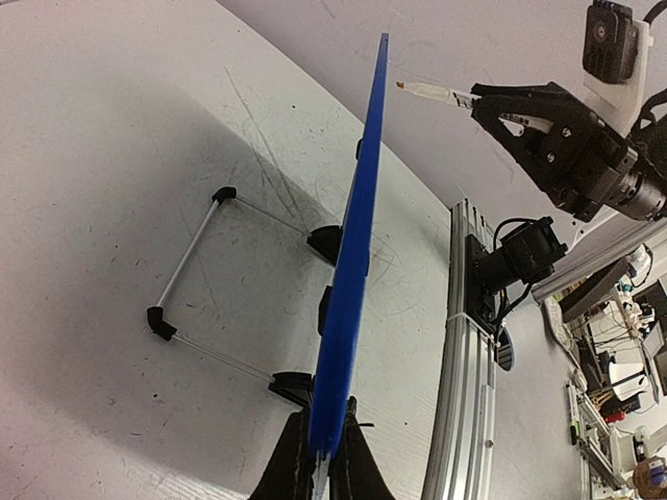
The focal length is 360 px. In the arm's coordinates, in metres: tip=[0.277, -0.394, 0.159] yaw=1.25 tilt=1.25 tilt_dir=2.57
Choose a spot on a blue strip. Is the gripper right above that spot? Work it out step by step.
Blue strip: pixel (337, 349)
Spot straight below the gripper: (178, 451)
Gap right in the picture ≈ -0.027 m (as if seen from straight overhead; perspective puts the point's pixel right of the landing spot)
Gap up in the picture ≈ 0.004 m
Picture right, in the arm's axes = (cos(yaw), sin(yaw)) = (cos(1.25), sin(1.25)) = (0.315, 0.949)
Picture up, in the arm's axes = (-sin(yaw), cos(yaw)) = (-0.949, 0.315)
Move = gap right · picture right + gap up · picture up = -0.027 · (0.315, 0.949) + 0.004 · (-0.949, 0.315) = (-0.012, -0.024) m
New position = tip + move = (0.277, -0.394) + (-0.012, -0.024) = (0.265, -0.418) m
Length of the move = √((-0.012)² + (-0.024)²) = 0.027 m
Lined up (within 0.02 m)? 0.027 ≥ 0.02, so no
